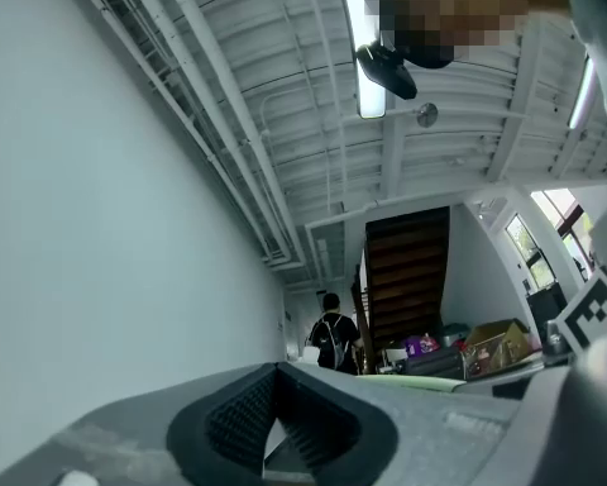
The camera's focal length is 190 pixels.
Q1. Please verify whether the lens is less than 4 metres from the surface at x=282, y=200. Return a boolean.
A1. true

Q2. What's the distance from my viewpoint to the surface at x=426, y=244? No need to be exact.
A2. 2.6 metres

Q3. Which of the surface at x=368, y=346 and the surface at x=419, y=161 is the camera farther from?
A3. the surface at x=368, y=346

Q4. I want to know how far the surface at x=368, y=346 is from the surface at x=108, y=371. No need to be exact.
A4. 3.5 metres

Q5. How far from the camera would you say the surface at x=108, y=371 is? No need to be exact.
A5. 0.3 metres

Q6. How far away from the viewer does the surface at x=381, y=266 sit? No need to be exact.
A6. 2.6 metres

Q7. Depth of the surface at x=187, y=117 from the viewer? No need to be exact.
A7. 1.0 metres

